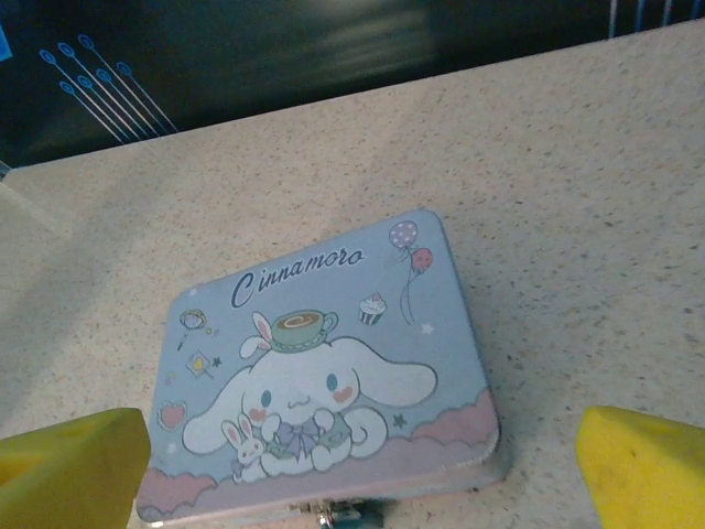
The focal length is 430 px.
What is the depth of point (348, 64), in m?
0.439
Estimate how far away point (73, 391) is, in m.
0.374
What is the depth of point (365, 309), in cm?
21.0
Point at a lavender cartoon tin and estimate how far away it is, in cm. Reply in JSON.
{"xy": [322, 380], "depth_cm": 19.9}
